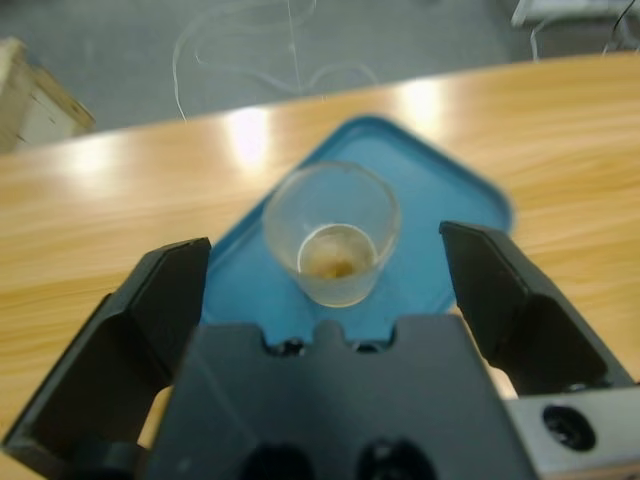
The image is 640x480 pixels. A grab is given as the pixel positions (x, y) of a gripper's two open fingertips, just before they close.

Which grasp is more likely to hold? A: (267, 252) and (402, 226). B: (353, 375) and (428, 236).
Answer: A

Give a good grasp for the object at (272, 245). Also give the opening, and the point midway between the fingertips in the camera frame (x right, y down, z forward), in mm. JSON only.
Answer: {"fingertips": [[271, 263], [403, 237]], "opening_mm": 90, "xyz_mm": [7, -6, 198]}

